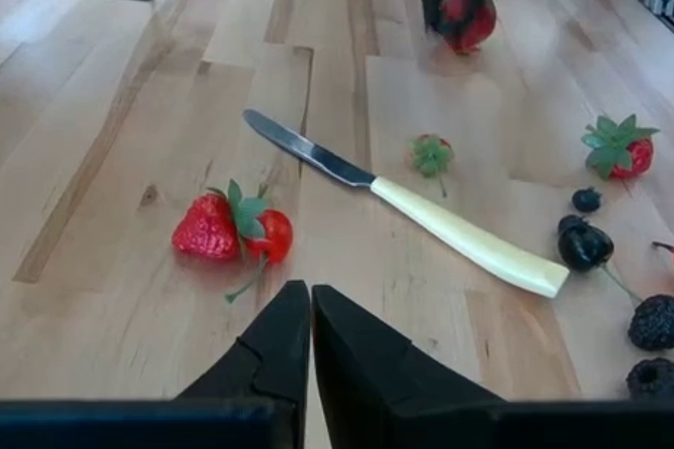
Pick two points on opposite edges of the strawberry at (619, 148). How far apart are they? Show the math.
Real size: about 3.4 cm
Edges: (619, 123), (619, 177)
Apparent size = 177 - 123 = 54 px
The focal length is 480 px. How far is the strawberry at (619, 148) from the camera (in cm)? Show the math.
Depth = focal length * real size / apparent size = 480 * 3.4 / 54 = 30.2 cm
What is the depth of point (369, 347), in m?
0.073
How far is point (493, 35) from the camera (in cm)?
44.5
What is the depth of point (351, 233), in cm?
25.9
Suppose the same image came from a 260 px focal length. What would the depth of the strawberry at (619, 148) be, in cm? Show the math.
Depth = focal length * real size / apparent size = 260 * 3.4 / 54 = 16.4 cm
